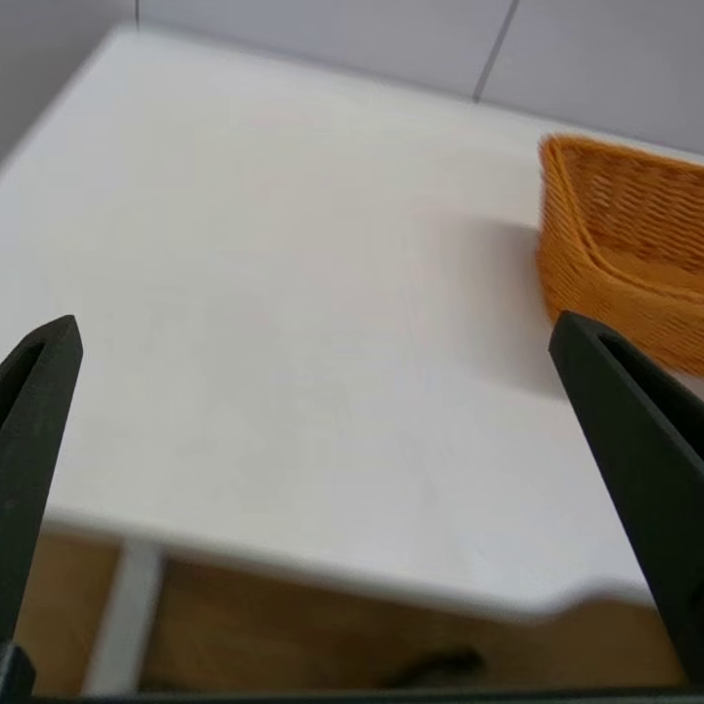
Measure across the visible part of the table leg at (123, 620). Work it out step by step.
Physical size ≈ 7.3 cm
Edge pixels: (103, 615), (150, 627)
Size in pixels = sqrt((150 - 103)^2 + (627 - 615)^2) = 49 px
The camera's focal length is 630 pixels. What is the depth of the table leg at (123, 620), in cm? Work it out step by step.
Distance from the camera = focal length * physical size / size in pixels = 630 * 7.3 / 49 = 93.9 cm
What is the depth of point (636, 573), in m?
0.360
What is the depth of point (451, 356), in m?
0.445
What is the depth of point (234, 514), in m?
0.335
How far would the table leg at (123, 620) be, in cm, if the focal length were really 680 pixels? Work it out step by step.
Distance from the camera = focal length * physical size / size in pixels = 680 * 7.3 / 49 = 101.3 cm
